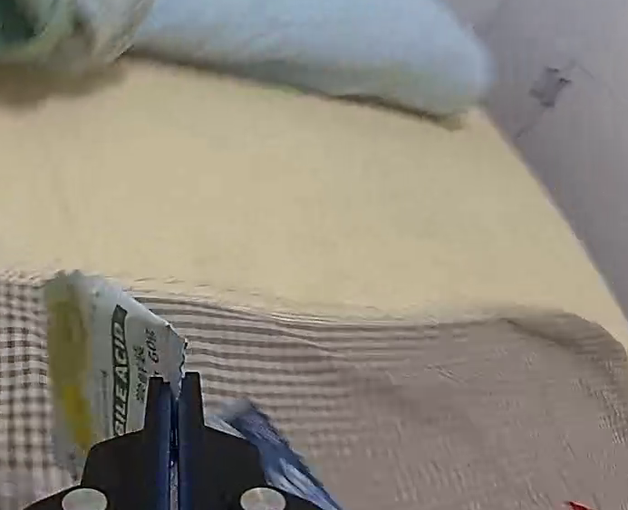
Operator: Can the camera see the blue pillow right now? True or false?
Robot: true
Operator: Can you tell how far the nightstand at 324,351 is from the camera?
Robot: This image doesn't seem to have a nightstand in it.
